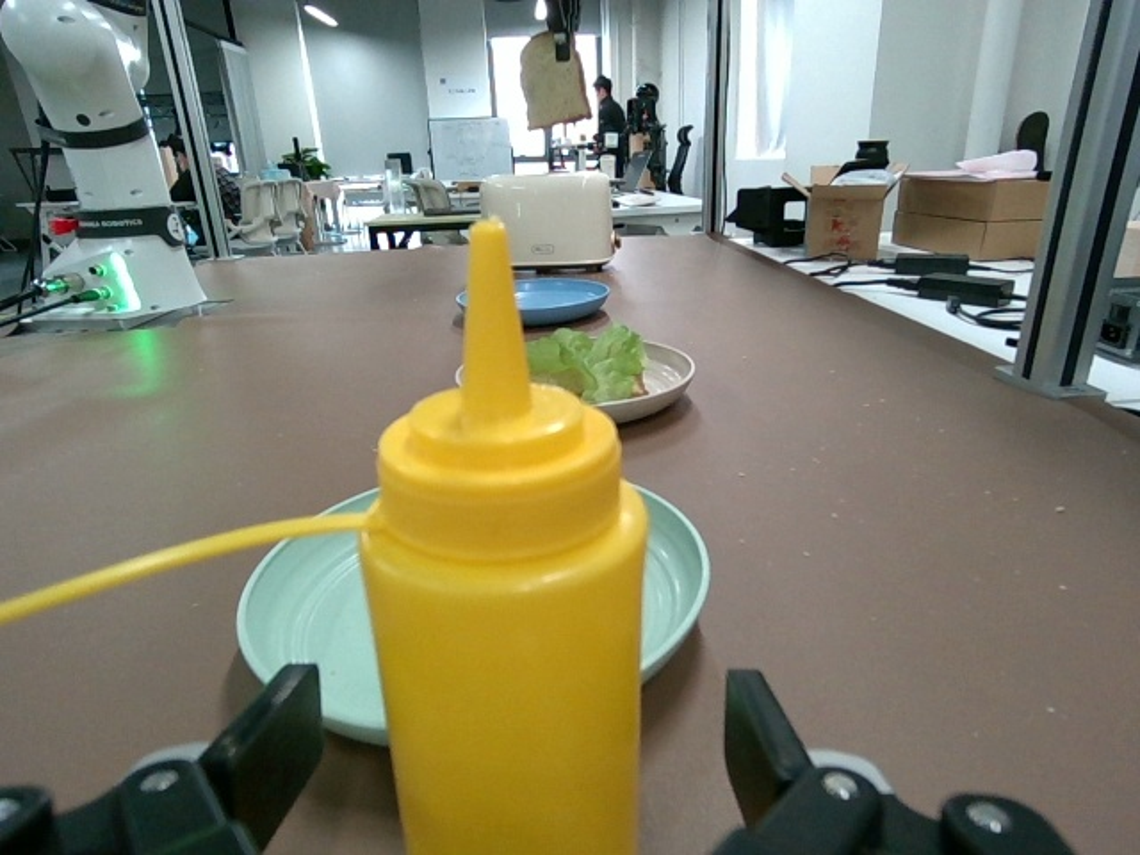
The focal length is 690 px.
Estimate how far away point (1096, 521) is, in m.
0.36
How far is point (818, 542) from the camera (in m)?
0.36
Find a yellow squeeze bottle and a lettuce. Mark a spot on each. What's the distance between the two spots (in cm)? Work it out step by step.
Yellow squeeze bottle: pixel (504, 533), depth ~ 9.2 cm
Lettuce: pixel (599, 369), depth ~ 54.4 cm
Offset across the image ~ 6.8 cm
Depth offset = 54.4 - 9.2 = 45.2 cm
Total distance = sqrt(offset across the image**2 + depth offset**2) = sqrt(6.8**2 + 45.2**2) = 45.7 cm
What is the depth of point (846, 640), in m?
0.28
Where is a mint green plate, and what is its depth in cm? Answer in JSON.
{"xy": [303, 613], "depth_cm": 29.5}
